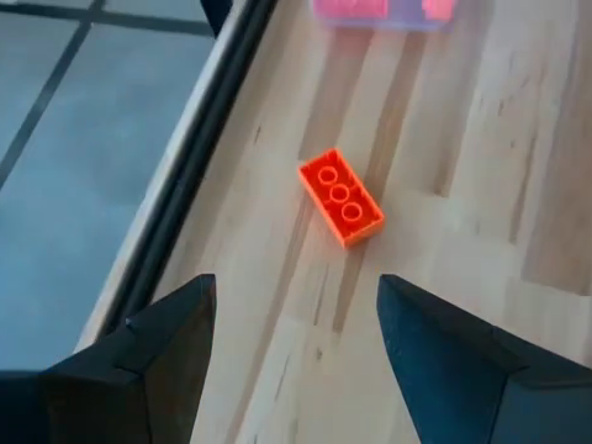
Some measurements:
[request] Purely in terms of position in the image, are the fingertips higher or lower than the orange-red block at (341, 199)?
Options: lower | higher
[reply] lower
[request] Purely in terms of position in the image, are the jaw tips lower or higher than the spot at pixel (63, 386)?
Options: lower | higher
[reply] higher
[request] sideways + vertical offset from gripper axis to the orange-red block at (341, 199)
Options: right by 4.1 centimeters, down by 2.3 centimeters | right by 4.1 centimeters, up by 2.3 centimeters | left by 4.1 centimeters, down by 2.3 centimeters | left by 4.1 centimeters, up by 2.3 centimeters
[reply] right by 4.1 centimeters, down by 2.3 centimeters
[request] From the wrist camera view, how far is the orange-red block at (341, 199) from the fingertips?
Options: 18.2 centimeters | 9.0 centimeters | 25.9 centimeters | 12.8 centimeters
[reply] 18.2 centimeters
